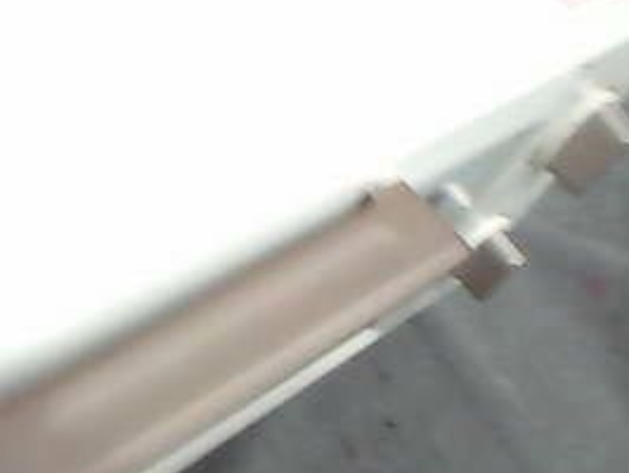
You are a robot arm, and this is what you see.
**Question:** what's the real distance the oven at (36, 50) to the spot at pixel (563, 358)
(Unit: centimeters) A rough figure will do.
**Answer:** Approx. 35cm

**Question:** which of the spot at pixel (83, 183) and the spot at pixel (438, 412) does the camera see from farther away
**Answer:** The spot at pixel (438, 412)

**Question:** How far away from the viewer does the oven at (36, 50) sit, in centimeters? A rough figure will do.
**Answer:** Approx. 23cm

